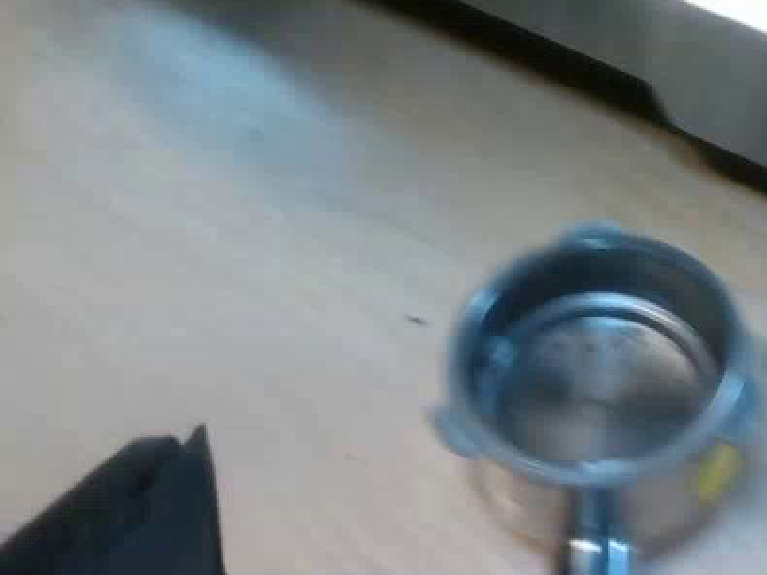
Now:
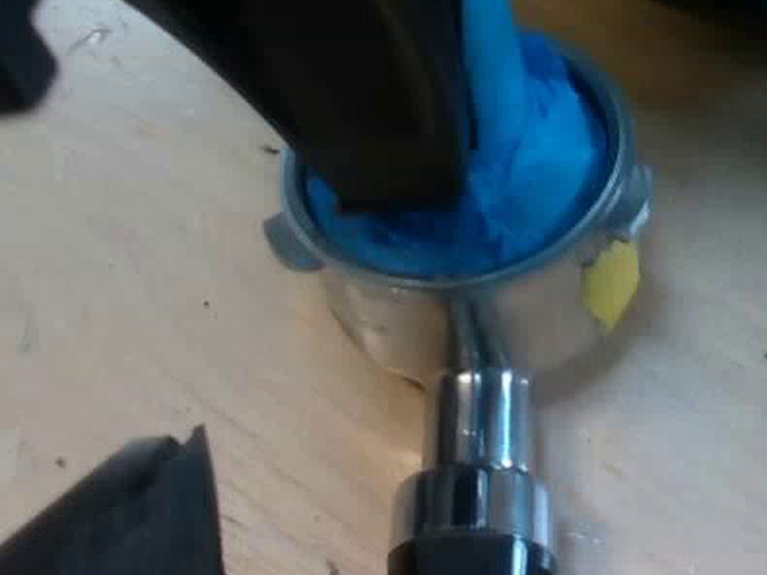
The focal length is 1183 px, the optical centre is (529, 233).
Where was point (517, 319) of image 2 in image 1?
[631, 502]
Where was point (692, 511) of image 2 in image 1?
out of view
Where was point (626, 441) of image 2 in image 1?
out of view
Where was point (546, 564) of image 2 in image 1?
out of view
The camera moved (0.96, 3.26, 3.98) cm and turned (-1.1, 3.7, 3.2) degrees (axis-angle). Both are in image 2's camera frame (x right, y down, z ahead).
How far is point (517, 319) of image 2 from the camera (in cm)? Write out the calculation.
Same point in image 1: (631, 502)
Lens distortion: small
Without the rotation = (631, 502) rotated by (1.1, -3.7, -3.2) degrees = (568, 473)
Shift in y = 473 − 319 = 154 px
Pixels from centre = 473 − 233 = 240 px
Depth = (focal length × move down − pixels from centre × move ahead) ÷ shift = (1183 × 3.26 − 240 × 3.98) ÷ 154 = (3856.58 − 955.2) ÷ 154 = 2901.38 ÷ 154 = 18.8 cm
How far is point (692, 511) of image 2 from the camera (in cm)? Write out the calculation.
Same point in image 1: out of view, so can't triangulate
Depth by eye ≈ 20.1 cm
